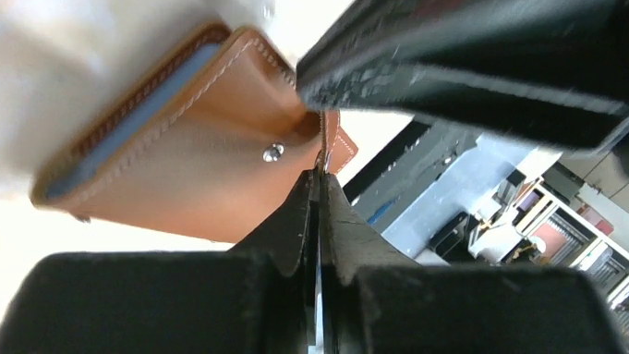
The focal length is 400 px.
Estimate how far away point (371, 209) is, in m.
0.342
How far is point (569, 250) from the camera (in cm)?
289.7
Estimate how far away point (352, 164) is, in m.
0.259
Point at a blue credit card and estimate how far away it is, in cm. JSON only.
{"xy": [81, 174], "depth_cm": 11.9}
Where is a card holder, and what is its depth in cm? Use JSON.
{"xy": [187, 162], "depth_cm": 12.7}
